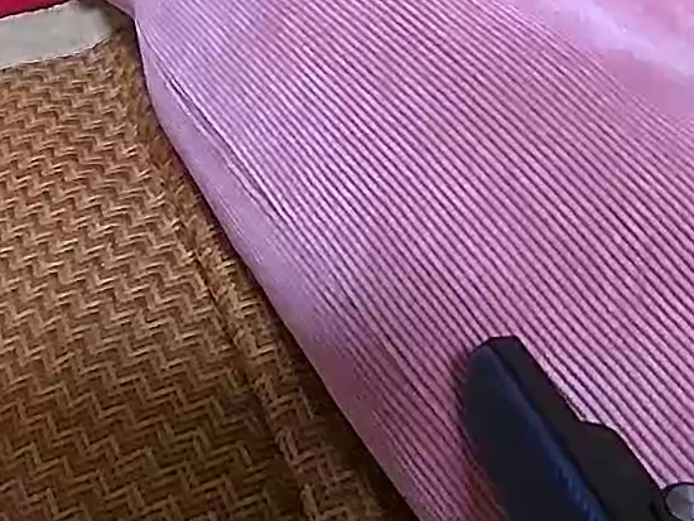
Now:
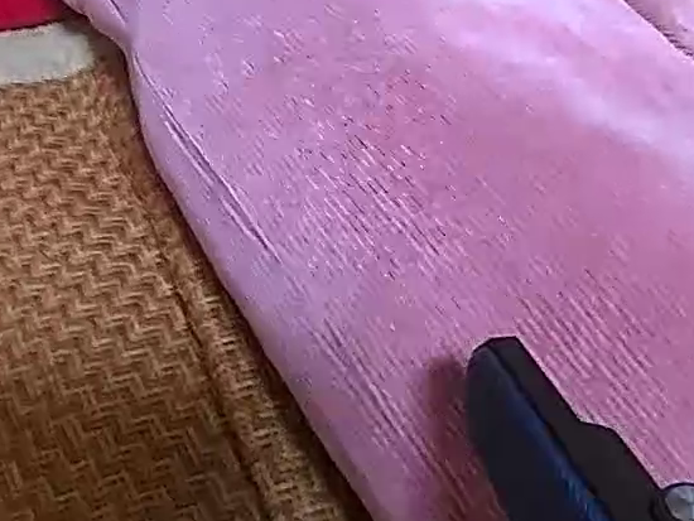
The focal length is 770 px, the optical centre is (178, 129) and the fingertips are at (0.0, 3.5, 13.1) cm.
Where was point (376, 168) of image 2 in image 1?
[381, 114]
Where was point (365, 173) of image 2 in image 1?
[370, 120]
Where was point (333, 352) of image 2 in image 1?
[345, 311]
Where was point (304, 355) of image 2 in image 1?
[316, 315]
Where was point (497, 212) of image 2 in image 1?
[512, 152]
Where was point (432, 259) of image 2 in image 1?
[443, 206]
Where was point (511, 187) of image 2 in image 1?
[527, 124]
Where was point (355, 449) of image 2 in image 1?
[374, 414]
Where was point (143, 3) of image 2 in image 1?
out of view
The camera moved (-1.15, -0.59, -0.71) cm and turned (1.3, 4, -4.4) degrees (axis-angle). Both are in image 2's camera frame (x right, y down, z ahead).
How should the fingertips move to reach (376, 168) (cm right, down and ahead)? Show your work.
Match in image 1: (381, 114)
Lens distortion: small
Without the rotation = (381, 114) rotated by (-1.3, -4, 4.4) degrees = (324, 145)
Disparity in x = 324 - 376 = -52 px
Pixels from centre = 324 - 178 = 146 px
Depth = (focal length * move right - pixels from centre * move ahead) / disparity = (770 * (-1.15) - 146 * (-0.71)) / (-52) = (-885.5 - (-103.66)) / (-52) = -781.84 / (-52) = 15.0 cm
Right of the camera = (x - centre x) * depth / focal length = (376 - 178) * 15.0 / 770 = 3.9 cm
Down from the camera = (y - centre y) * depth / focal length = (168 - 129) * 15.0 / 770 = 0.8 cm
Offset = (right, down, depth) - fingertips = (3.9, 0.8, 15.0) - (0.0, 3.5, 13.1) = (3.9, -2.7, 1.9) cm
Between the fingers? no
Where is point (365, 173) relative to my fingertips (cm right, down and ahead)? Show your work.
Match in image 1: (370, 120)
Lens distortion: small
Without the rotation = (370, 120) rotated by (-1.3, -4, 4.4) degrees = (313, 150)
Disparity in x = 313 - 365 = -52 px
Pixels from centre = 313 - 178 = 135 px
Depth = (focal length * move right - pixels from centre * move ahead) / disparity = (770 * (-1.15) - 135 * (-0.71)) / (-52) = (-885.5 - (-95.85)) / (-52) = -789.65 / (-52) = 15.2 cm
Right of the camera = (x - centre x) * depth / focal length = (365 - 178) * 15.2 / 770 = 3.7 cm
Down from the camera = (y - centre y) * depth / focal length = (173 - 129) * 15.2 / 770 = 0.9 cm
Offset = (right, down, depth) - fingertips = (3.7, 0.9, 15.2) - (0.0, 3.5, 13.1) = (3.7, -2.6, 2.1) cm
Between the fingers? no
